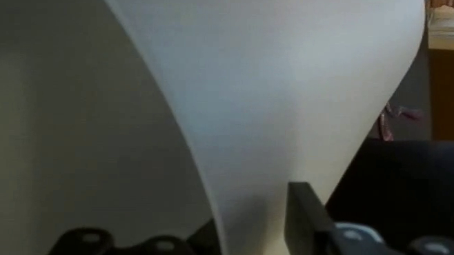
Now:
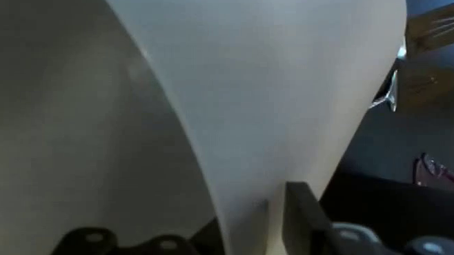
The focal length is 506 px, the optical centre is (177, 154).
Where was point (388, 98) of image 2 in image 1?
hidden
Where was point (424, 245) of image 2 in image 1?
on the gripper
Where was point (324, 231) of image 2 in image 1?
on the gripper
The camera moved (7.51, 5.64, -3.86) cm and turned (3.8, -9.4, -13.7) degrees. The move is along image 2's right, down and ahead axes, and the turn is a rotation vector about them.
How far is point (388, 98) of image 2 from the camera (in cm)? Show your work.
Match in image 1: hidden, so can't triangulate
Depth by eye ≈ 63.4 cm
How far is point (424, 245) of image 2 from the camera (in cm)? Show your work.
Match in image 1: it moves with the camera, so can't triangulate
Depth by eye ≈ 12.0 cm
